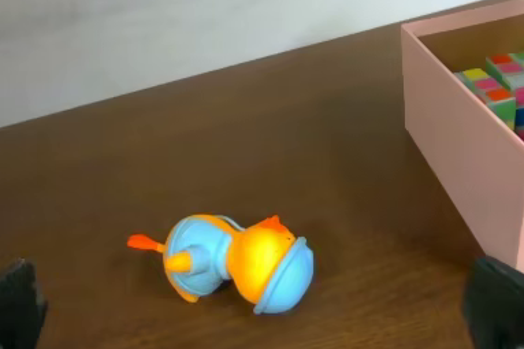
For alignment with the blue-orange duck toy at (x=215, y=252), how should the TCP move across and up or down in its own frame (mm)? 26 left, then 122 down
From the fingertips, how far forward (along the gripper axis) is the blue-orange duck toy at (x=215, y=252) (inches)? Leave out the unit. 5.7
